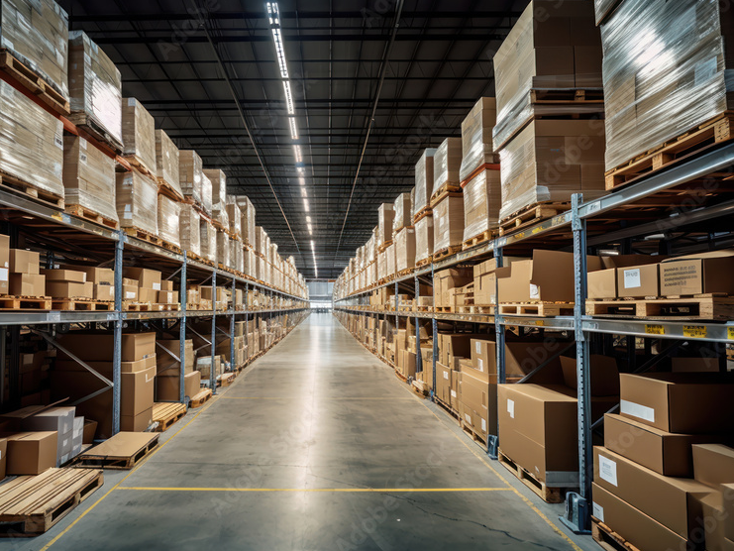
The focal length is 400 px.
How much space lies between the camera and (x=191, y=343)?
674cm

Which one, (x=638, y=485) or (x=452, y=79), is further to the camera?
(x=452, y=79)

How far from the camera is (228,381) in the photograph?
8.77m

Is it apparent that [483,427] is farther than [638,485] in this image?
Yes

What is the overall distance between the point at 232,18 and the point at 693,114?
10249 millimetres

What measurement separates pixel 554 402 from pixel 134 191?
16.5ft

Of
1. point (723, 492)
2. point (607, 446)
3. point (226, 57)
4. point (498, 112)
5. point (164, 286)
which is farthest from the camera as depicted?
point (226, 57)

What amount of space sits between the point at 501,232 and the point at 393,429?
3067 millimetres

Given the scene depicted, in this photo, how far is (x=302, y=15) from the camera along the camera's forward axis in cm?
976

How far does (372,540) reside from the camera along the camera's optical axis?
117 inches

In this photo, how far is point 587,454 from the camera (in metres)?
3.36

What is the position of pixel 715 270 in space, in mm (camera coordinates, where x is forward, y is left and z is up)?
(2442, -1873, 31)

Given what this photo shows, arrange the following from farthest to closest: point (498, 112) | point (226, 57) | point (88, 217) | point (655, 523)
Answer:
point (226, 57) → point (498, 112) → point (88, 217) → point (655, 523)

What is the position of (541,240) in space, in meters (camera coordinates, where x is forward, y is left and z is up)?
(4.84, -1.94, 0.40)

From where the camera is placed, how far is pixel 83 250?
5792 millimetres

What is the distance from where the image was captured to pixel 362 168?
19252mm

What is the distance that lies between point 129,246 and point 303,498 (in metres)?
3.58

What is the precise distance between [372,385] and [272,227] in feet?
78.6

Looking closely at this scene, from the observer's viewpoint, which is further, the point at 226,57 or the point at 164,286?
the point at 226,57

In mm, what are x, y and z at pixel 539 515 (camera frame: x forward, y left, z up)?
(3512, -1395, -1989)

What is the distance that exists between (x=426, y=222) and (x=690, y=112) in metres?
5.02

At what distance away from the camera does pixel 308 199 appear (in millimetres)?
23851

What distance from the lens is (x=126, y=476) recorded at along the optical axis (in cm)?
374
